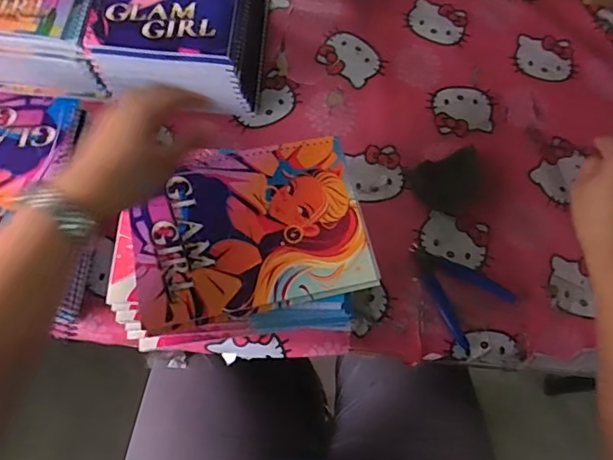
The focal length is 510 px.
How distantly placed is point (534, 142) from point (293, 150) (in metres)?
0.33

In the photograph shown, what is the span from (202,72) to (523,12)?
1.489 feet

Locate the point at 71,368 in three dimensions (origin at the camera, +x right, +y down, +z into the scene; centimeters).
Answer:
(-51.9, 30.6, 115.7)

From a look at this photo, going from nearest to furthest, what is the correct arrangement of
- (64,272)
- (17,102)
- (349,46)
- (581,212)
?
(64,272), (581,212), (17,102), (349,46)

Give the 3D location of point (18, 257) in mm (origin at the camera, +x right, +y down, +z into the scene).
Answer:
(-182, 18, 334)

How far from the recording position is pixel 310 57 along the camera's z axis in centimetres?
66.2

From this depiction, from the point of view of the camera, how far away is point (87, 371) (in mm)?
1148

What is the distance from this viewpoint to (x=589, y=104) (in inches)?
25.16

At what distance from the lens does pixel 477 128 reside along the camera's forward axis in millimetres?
630

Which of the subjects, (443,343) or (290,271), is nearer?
(290,271)

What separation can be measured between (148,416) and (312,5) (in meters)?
0.55

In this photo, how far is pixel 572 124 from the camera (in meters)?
0.63

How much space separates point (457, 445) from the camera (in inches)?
20.50

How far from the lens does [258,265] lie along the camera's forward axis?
1.436 ft

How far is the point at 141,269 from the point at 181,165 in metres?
0.10

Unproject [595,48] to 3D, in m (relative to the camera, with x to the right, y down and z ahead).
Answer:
(0.393, -0.248, 0.671)

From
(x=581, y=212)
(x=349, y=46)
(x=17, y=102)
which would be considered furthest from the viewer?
(x=349, y=46)

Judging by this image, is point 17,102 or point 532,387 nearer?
point 17,102

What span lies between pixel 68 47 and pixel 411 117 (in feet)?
1.28

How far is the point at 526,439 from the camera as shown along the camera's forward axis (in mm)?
1225

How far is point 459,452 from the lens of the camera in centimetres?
51.5

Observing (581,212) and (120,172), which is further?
(581,212)

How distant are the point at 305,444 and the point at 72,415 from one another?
76.6cm
